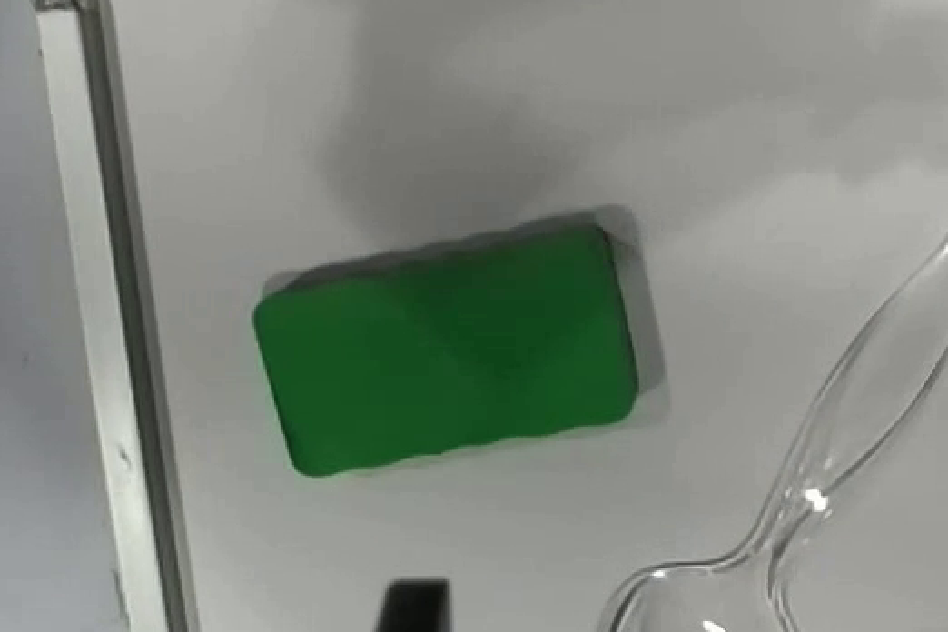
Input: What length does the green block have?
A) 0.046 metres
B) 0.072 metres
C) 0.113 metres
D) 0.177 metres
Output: C
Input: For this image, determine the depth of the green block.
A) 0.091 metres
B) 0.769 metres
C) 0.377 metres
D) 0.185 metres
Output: C
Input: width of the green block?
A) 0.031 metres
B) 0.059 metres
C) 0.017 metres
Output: B
